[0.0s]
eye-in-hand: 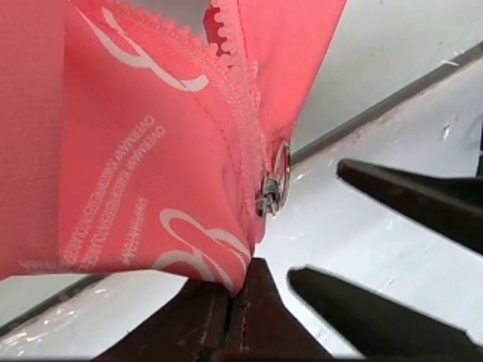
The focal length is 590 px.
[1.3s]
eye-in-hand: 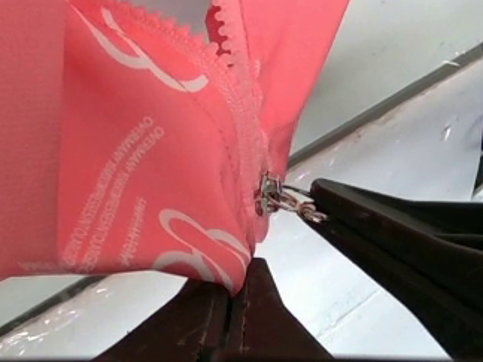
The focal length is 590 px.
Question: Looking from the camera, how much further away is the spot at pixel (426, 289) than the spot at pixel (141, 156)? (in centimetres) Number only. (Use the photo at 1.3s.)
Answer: 2.6

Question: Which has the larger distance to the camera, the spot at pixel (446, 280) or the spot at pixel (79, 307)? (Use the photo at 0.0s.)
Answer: spot at pixel (446, 280)

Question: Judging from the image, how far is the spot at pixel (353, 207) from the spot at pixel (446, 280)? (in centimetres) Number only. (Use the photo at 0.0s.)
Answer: 18.5

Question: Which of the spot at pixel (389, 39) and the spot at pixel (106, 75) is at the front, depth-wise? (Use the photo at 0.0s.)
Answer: spot at pixel (106, 75)

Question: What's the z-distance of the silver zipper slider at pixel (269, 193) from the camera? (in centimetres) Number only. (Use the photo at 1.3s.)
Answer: 15.6

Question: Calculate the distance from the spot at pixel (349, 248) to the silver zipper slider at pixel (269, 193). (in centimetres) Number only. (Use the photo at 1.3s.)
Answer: 2.6

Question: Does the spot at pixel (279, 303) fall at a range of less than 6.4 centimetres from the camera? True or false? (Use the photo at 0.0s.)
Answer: False.

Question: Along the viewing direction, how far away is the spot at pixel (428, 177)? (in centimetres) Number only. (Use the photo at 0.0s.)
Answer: 15.8

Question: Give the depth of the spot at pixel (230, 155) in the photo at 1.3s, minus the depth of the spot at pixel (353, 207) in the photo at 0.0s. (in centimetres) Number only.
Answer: -24.6

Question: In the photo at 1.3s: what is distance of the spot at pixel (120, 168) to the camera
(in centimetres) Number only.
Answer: 11.4

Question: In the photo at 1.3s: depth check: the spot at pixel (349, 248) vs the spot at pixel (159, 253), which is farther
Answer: spot at pixel (349, 248)

